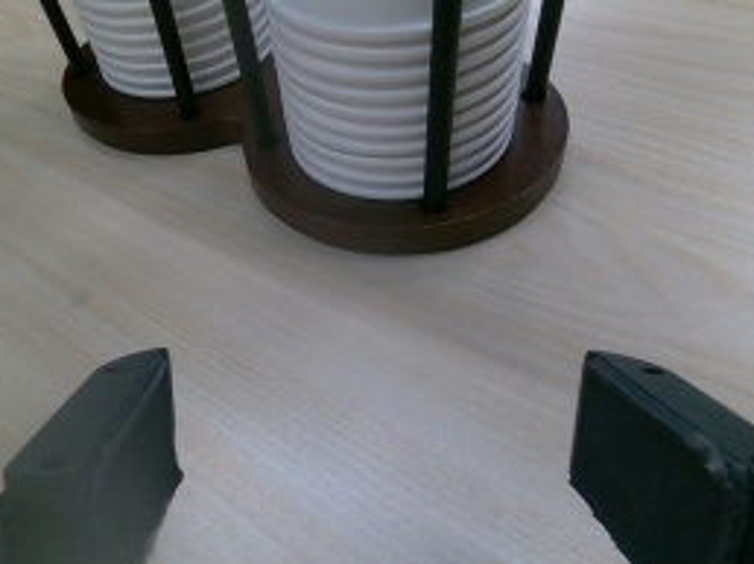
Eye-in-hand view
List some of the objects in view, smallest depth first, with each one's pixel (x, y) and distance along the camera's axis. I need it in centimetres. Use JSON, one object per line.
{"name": "white plastic lid stack", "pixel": [355, 74], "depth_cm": 16.0}
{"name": "brown wooden cup holder", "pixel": [507, 191], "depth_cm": 18.7}
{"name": "white plastic lid stack", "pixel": [124, 39], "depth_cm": 22.2}

